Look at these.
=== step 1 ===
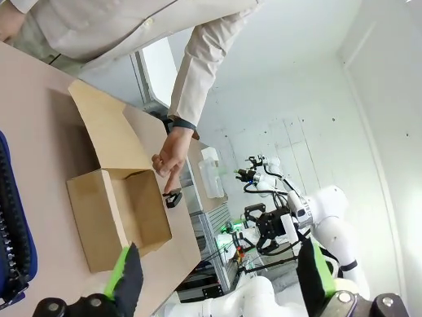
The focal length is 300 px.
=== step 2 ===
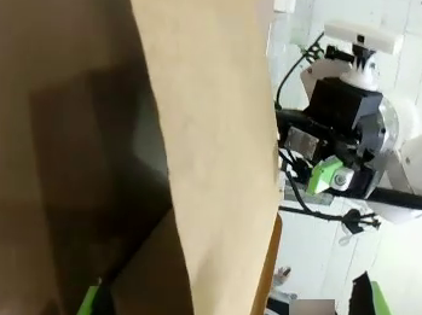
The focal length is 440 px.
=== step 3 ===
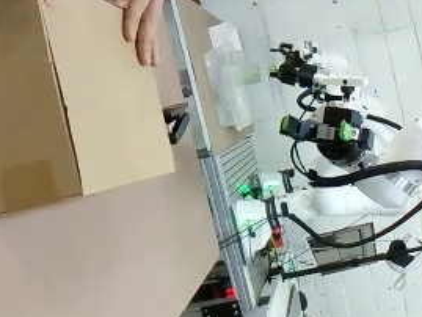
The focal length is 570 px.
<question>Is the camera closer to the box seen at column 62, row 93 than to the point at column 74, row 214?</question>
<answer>Yes.</answer>
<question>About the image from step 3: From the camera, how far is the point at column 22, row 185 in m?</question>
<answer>About 0.40 meters.</answer>
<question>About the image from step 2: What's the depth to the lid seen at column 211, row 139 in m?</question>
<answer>About 0.15 meters.</answer>
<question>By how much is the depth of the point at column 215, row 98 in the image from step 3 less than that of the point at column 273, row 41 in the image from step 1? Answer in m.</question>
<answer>0.58 meters.</answer>
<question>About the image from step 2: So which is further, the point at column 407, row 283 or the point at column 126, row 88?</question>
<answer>The point at column 407, row 283.</answer>
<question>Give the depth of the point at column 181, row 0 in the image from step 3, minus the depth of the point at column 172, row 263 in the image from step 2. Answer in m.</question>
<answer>1.69 meters.</answer>
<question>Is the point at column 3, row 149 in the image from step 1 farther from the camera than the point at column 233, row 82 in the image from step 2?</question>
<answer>Yes.</answer>
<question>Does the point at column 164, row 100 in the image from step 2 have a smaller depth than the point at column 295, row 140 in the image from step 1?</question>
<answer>Yes.</answer>
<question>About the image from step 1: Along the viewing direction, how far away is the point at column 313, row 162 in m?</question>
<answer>About 3.24 meters.</answer>
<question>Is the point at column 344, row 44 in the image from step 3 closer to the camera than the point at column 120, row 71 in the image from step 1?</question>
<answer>No.</answer>
